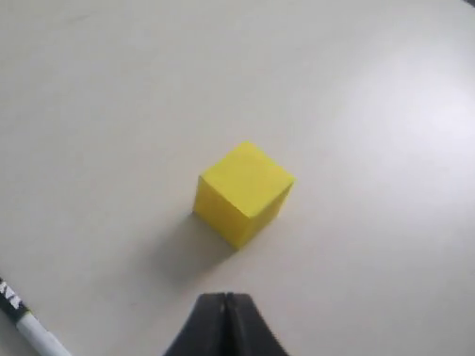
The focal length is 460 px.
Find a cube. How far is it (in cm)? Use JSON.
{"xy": [243, 190], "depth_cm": 37.3}
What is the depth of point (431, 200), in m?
0.48
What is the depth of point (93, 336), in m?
0.36
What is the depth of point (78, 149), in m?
0.45
